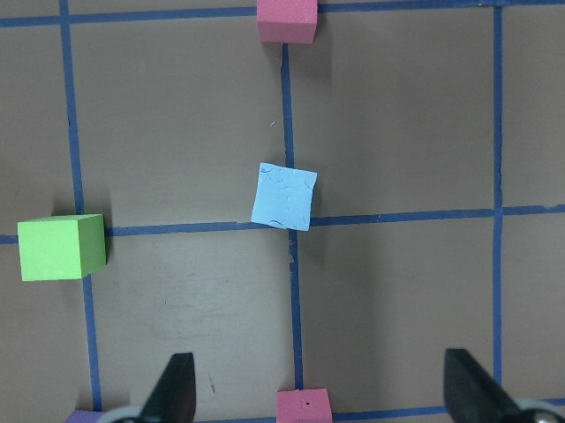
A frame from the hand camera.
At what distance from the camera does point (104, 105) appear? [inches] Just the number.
17.9
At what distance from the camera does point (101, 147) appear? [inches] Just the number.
18.1
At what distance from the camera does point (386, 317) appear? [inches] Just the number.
19.0
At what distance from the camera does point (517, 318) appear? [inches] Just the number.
19.1
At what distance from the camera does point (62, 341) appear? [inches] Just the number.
18.7
